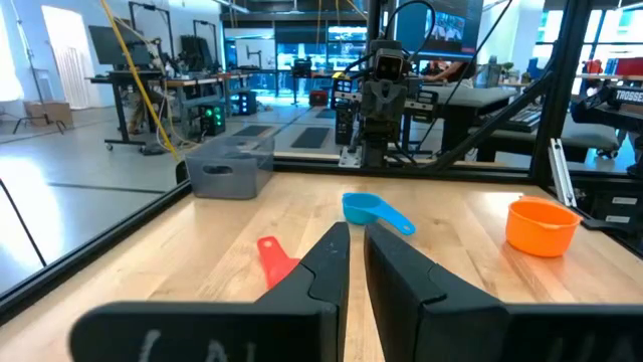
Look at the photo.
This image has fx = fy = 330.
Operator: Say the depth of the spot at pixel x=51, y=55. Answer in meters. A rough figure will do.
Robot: Around 4.66 m.
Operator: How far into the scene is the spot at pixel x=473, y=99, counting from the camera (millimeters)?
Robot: Around 1007 mm.
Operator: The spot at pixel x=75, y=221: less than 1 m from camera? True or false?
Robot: False.
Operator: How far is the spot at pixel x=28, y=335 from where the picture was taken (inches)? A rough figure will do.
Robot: Around 12 in.
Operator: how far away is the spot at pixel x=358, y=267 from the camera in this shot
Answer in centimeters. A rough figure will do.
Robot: Around 41 cm.
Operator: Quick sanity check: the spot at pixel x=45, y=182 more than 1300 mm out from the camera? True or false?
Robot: True.
